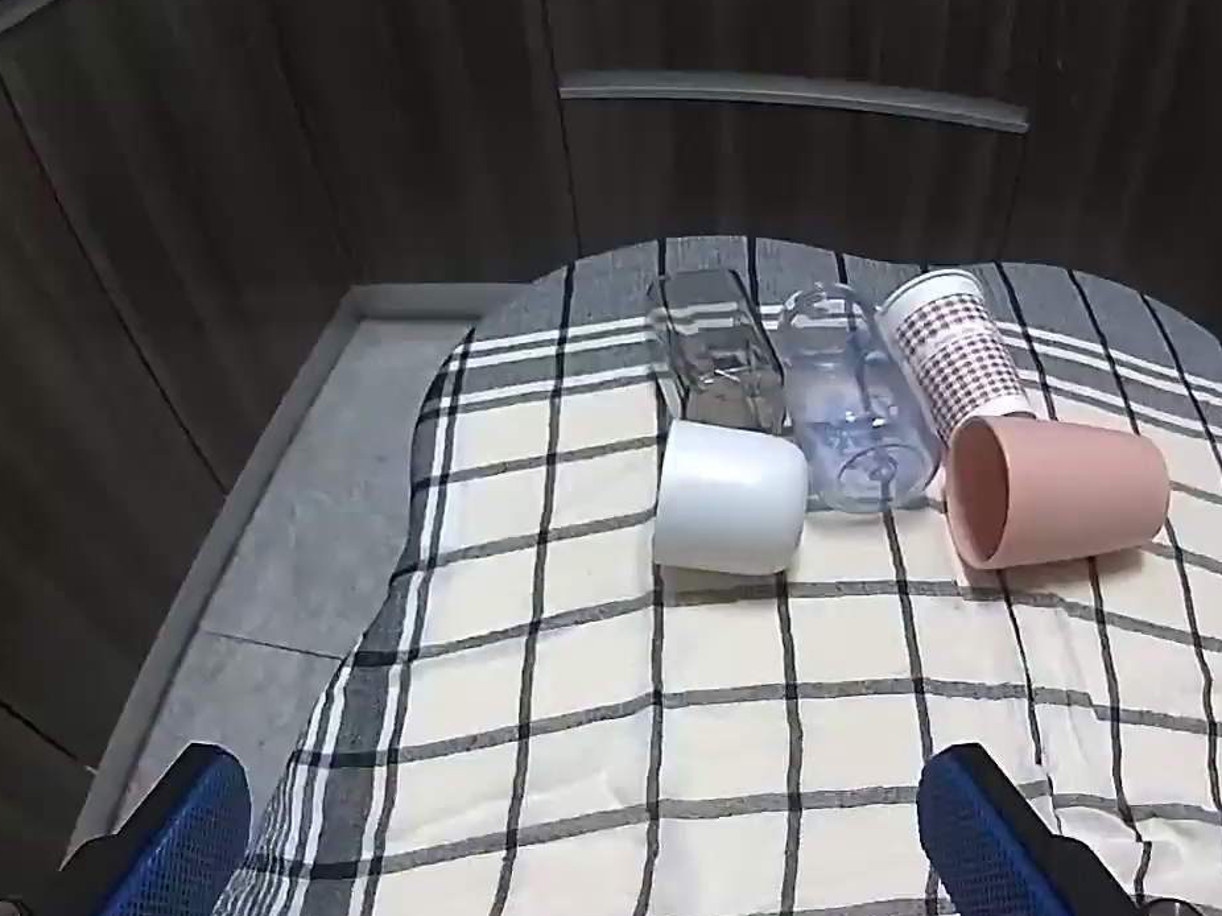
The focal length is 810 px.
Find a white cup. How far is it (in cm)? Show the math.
Pixel: (727, 486)
Edge pixels: (659, 491), (804, 511)
Span in the image = √((804 − 659)² + (511 − 491)²) = 146 px
Physical span ≈ 6.4 cm
Distance from the camera = focal length × physical span ÷ span in the image = 810 × 6.4 ÷ 146 = 35.5 cm
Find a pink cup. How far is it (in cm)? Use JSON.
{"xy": [1036, 491], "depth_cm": 32.1}
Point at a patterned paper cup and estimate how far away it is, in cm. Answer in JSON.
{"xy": [940, 325], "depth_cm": 39.6}
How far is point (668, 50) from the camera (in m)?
0.847
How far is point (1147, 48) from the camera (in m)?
0.656
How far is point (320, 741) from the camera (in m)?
0.352
